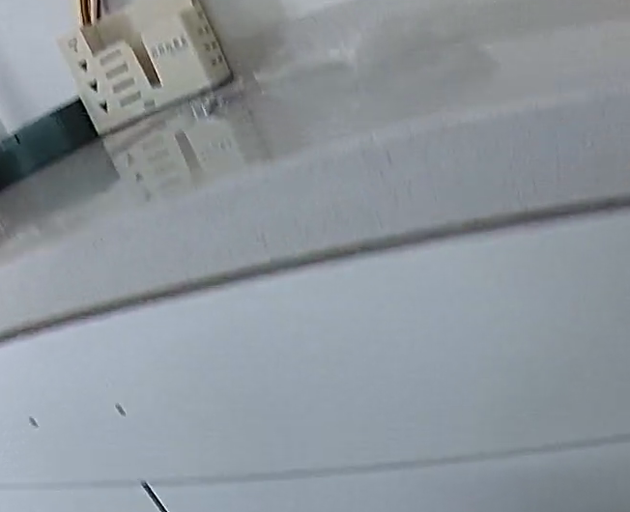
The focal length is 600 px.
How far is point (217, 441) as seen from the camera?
48.3cm

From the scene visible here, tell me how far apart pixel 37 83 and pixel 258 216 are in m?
0.837

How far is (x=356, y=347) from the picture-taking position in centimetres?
41.1

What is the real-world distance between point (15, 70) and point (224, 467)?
0.867 m

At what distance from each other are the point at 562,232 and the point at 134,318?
0.299 metres

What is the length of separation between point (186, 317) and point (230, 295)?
0.134 ft

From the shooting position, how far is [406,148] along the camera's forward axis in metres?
0.325

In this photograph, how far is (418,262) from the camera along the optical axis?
1.203ft

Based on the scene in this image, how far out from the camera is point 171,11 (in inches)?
33.35

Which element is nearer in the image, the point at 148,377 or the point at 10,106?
the point at 148,377

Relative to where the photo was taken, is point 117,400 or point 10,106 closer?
point 117,400

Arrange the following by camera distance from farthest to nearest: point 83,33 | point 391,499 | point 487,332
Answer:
point 83,33, point 391,499, point 487,332

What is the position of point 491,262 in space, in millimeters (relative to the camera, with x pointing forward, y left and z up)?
(359, -109, -1)

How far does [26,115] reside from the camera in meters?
1.019

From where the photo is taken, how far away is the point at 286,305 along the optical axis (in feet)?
1.304

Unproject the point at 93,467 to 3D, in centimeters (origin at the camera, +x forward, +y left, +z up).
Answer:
(52.9, 21.8, -20.2)

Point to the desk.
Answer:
(454, 93)

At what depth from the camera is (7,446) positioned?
53.8 centimetres
